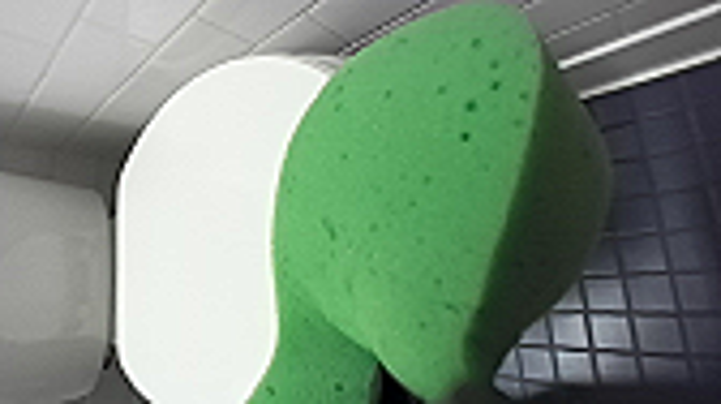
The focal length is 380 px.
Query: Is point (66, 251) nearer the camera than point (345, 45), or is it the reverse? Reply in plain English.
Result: Point (345, 45) is nearer the lens.
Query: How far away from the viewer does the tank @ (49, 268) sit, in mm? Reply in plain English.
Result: 543 mm from the camera.
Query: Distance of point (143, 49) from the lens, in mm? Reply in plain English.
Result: Its depth is about 446 mm.
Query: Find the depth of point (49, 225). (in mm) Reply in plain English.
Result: 560 mm or so.
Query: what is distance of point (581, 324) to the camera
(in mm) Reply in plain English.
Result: It's 527 mm away.
